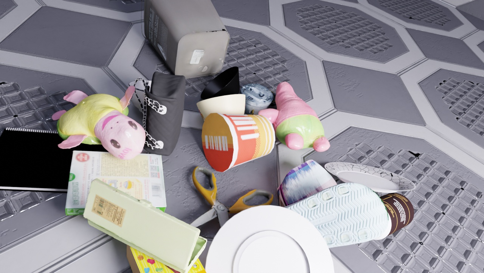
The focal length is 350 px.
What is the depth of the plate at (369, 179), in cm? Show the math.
Endpoints: (326, 163), (412, 190)
Actual size ≈ 19.8 cm
Apparent size = √((412 - 326)² + (190 - 163)²) = 90 px
Distance from the camera = focal length · actual size / apparent size = 350 · 19.8 / 90 = 77.0 cm
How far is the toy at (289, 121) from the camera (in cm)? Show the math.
Endpoints: (275, 90), (329, 148)
Actual size ≈ 19.3 cm
Apparent size = √((329 - 275)² + (148 - 90)²) = 79 px
Distance from the camera = focal length · actual size / apparent size = 350 · 19.3 / 79 = 85.5 cm
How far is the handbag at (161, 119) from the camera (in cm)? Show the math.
Endpoints: (157, 71), (157, 154)
Actual size ≈ 17.1 cm
Apparent size = 154 - 71 = 83 px
Distance from the camera = focal length · actual size / apparent size = 350 · 17.1 / 83 = 72.1 cm
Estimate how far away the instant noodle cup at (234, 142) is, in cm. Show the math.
Endpoints: (201, 142), (275, 142)
Actual size ≈ 16.0 cm
Apparent size = 275 - 201 = 74 px
Distance from the camera = focal length · actual size / apparent size = 350 · 16.0 / 74 = 75.7 cm
